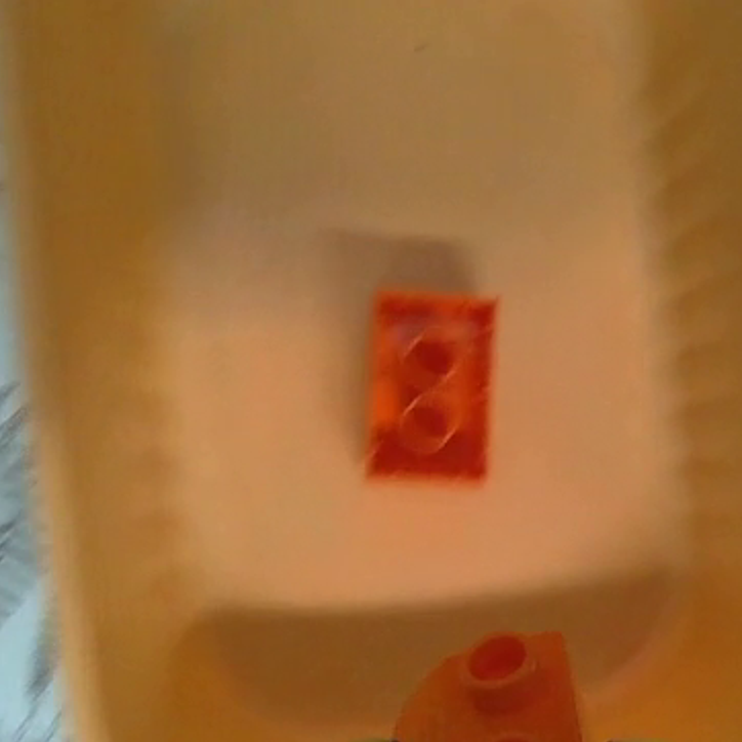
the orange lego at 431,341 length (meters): 0.045
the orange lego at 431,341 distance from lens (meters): 0.199
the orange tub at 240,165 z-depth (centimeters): 21.1
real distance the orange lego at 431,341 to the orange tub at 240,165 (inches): 2.8
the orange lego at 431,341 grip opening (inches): 1.1
